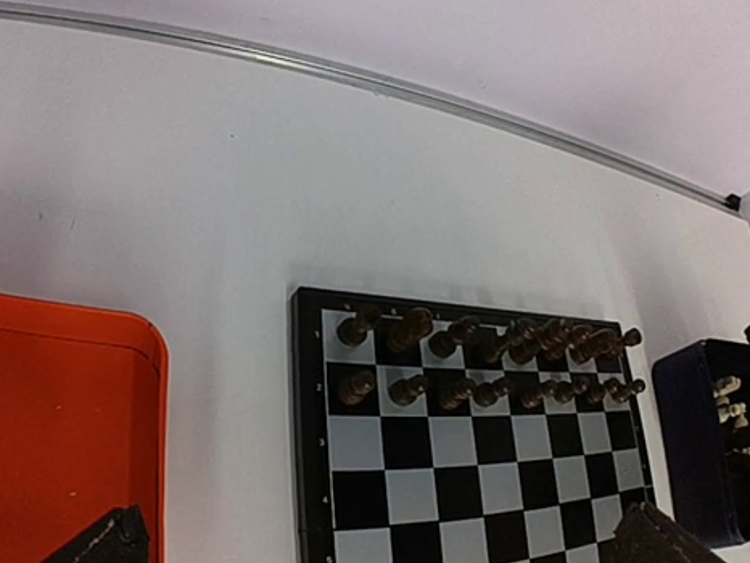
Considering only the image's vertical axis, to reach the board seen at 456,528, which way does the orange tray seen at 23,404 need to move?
down

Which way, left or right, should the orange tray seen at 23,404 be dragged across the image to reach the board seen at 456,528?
right

